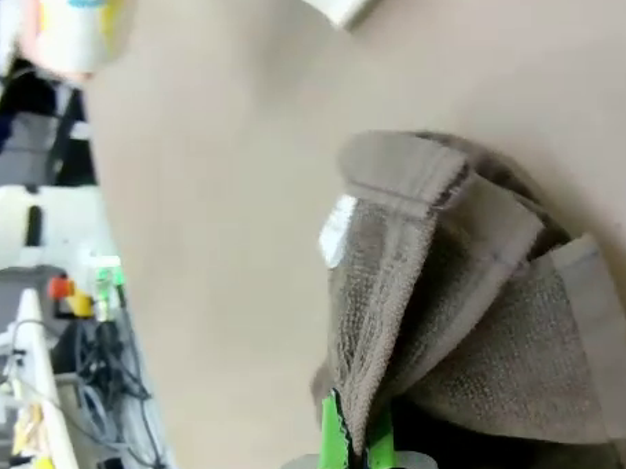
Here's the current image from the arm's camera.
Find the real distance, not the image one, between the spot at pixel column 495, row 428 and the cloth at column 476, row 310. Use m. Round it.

It's about 0.04 meters.

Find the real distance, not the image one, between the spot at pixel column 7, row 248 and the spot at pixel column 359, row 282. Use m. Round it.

It's about 0.61 meters.

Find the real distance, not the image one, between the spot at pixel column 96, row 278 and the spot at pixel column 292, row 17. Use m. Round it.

It's about 0.53 meters.

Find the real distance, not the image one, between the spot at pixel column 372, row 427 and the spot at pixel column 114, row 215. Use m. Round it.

It's about 0.44 meters.

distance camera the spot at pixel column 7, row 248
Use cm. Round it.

Approximately 58 centimeters.

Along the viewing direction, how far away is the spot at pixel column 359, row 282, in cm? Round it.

12 centimeters from the camera.

